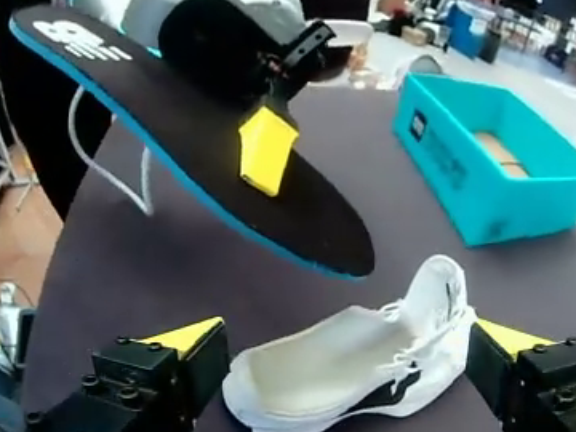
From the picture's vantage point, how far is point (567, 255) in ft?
1.516

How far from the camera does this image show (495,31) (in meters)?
3.661

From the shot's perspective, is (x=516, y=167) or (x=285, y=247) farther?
(x=516, y=167)

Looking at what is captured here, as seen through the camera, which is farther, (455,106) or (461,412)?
(455,106)

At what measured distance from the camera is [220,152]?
0.504 ft

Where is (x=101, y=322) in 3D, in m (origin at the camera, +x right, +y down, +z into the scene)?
(-0.237, 0.131, 0.360)

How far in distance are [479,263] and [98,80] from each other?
518 mm

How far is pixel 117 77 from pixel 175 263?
338 millimetres

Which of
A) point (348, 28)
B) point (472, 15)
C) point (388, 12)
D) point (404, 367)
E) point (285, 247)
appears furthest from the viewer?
point (388, 12)

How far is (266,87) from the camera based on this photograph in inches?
7.77

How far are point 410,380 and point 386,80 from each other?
2.593 metres

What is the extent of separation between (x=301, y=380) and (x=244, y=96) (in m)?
0.224

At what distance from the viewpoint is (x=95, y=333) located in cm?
34.7

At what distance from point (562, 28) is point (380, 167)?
667.6cm

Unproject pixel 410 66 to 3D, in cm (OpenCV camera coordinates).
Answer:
(59.5, -75.9, 149.7)

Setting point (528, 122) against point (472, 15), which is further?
point (472, 15)

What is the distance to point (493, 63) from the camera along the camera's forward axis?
12.694ft

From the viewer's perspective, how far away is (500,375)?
75mm

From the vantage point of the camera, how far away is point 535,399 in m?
0.054

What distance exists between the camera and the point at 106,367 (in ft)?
0.229

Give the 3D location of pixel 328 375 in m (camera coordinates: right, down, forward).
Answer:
(0.030, 0.136, 0.263)

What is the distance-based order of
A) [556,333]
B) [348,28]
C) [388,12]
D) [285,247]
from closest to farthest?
1. [285,247]
2. [556,333]
3. [348,28]
4. [388,12]

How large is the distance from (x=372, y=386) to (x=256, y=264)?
240 millimetres
